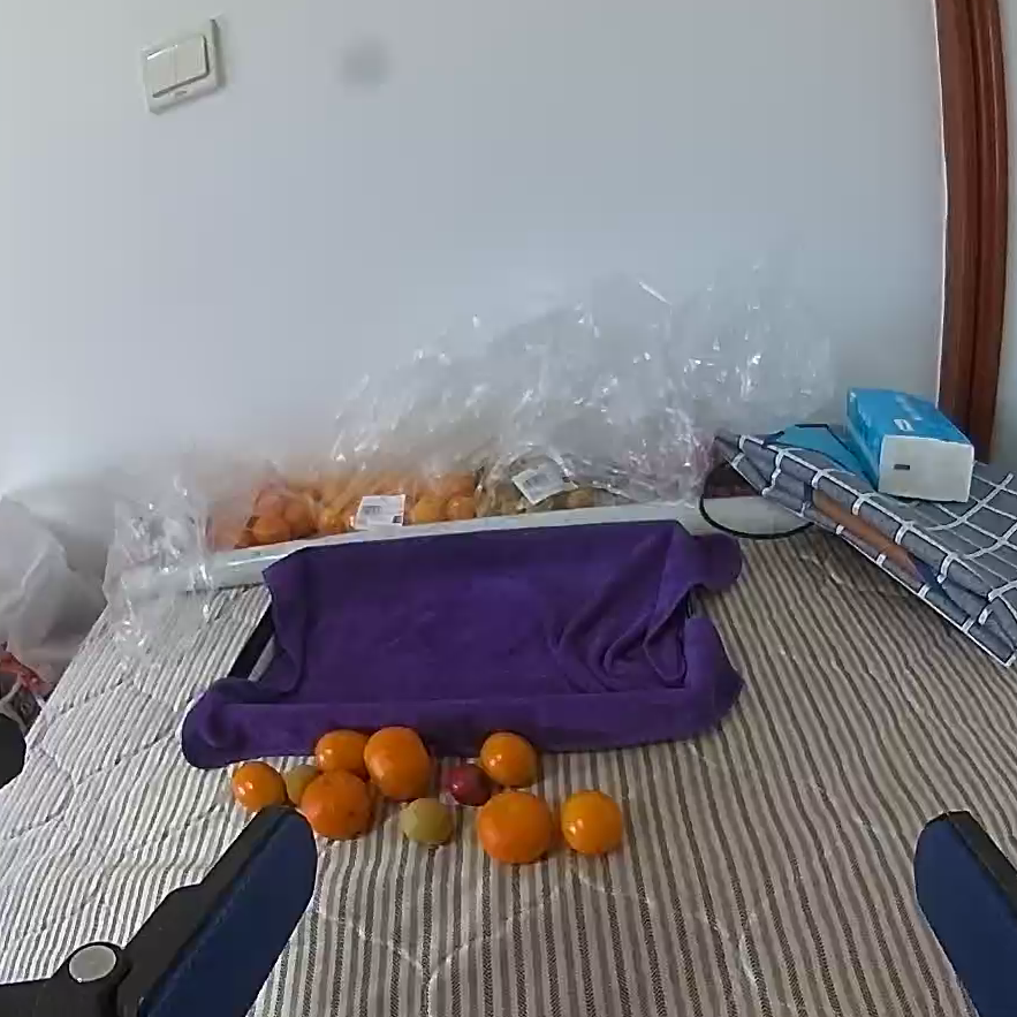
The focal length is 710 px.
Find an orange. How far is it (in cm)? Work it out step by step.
Pixel: (516, 826)
Opposite edges: (515, 790), (515, 864)
Size in the image = 864 - 790 = 74 px
Physical size ≈ 3.9 cm
Depth = focal length · physical size / size in the image = 710 · 3.9 / 74 = 37.4 cm
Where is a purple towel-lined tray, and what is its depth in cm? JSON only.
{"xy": [485, 634], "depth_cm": 51.8}
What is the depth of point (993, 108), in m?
0.519
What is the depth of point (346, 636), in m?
0.528
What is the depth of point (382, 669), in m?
0.493
